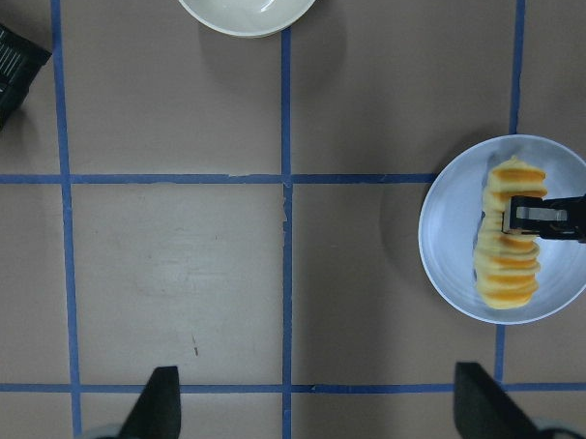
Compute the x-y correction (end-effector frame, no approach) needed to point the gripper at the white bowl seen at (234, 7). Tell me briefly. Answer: 6.0cm left and 23.1cm up.
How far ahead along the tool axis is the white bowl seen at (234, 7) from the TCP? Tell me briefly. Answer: About 32.1cm, forward only.
